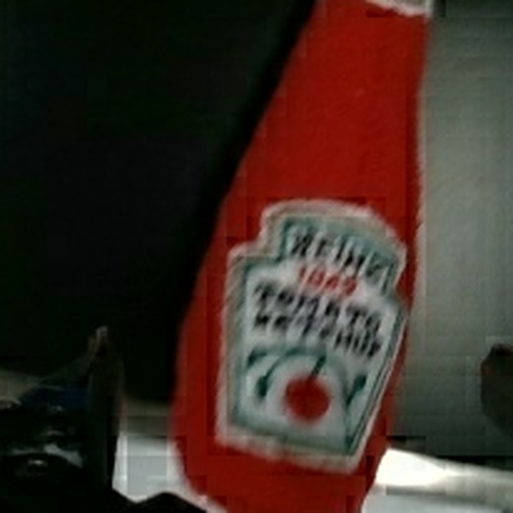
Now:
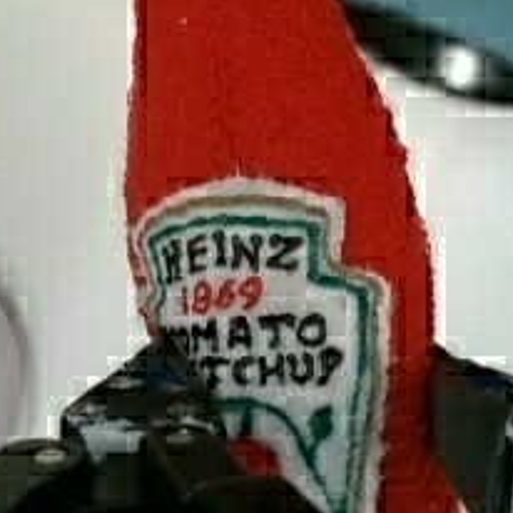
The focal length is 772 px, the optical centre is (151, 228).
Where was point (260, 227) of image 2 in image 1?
moved
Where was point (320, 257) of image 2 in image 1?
moved
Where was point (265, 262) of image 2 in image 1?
moved
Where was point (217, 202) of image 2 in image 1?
moved
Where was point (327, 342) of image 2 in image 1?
moved
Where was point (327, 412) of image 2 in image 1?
moved
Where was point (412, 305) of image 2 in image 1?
moved
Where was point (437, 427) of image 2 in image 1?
on the gripper
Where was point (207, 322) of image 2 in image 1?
moved
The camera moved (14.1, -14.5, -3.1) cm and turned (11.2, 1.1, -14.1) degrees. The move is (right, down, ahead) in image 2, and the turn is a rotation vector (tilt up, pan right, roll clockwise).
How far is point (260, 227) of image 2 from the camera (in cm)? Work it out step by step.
Same point in image 1: it moved, so can't triangulate
Estimated depth ≈ 15.0 cm
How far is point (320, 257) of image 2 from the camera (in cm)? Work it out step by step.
Same point in image 1: it moved, so can't triangulate
Estimated depth ≈ 15.0 cm
